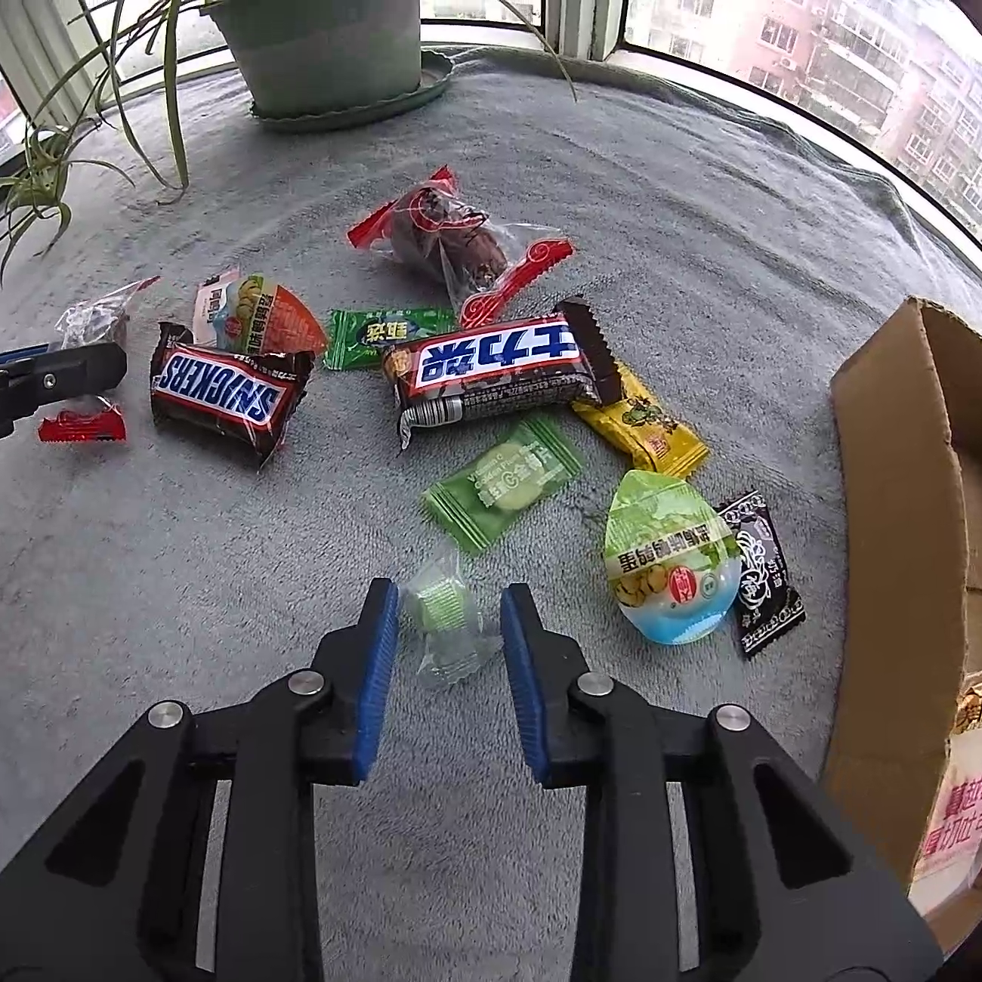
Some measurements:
**Question:** For a 1cm opening, is the green sweet located at [477, 502] narrow enough?
**Answer:** no

**Question:** The green sweet located at [477, 502]: how long? Tell me briefly.
**Answer:** Roughly 4.8cm.

**Question:** How far from the camera would you say the yellow packet is? Tell me briefly.
**Answer:** The yellow packet sits about 13.9cm away.

**Question:** Compute the norm of the vector from the yellow packet located at [636, 424] to the green sweet located at [477, 502]. Tell me briefly.
**Answer:** About 5.7cm.

